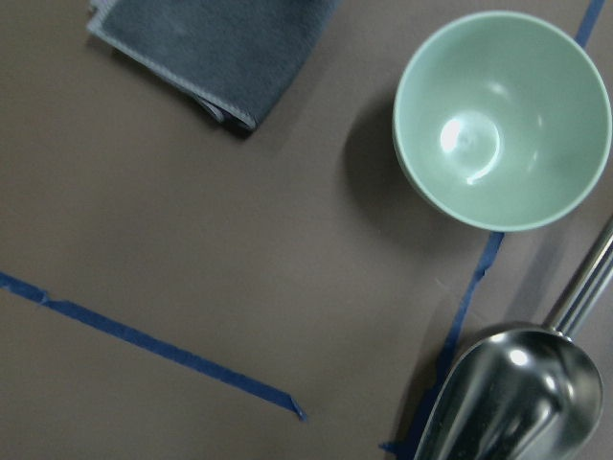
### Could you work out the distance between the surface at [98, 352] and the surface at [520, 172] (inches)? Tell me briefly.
About 12.2 inches.

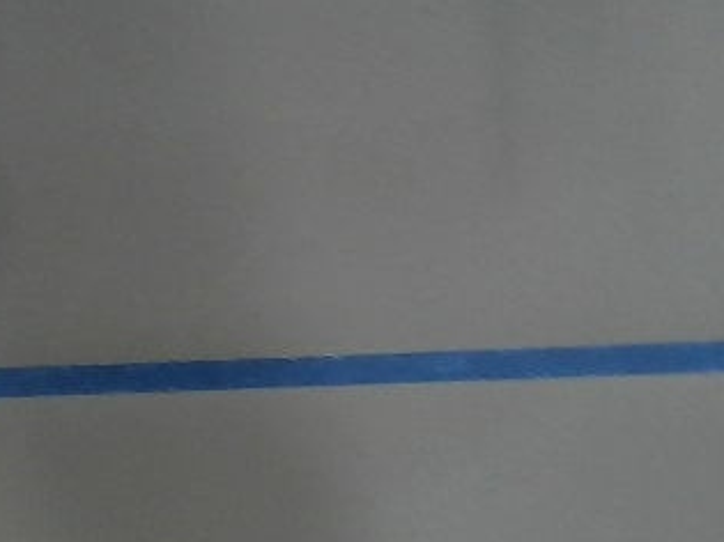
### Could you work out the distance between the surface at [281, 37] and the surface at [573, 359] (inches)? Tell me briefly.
About 5.3 inches.

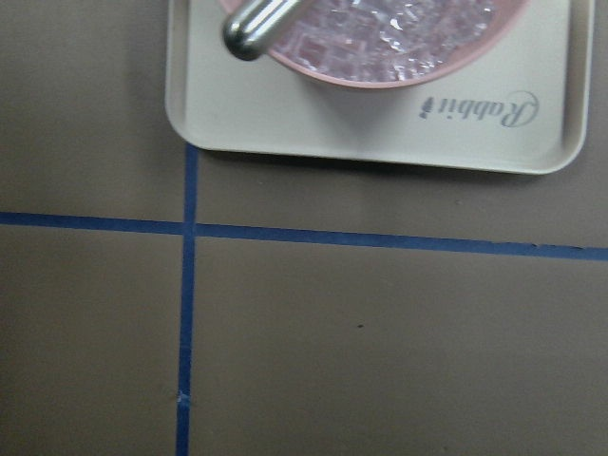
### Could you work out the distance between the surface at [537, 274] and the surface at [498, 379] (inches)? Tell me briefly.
About 3.4 inches.

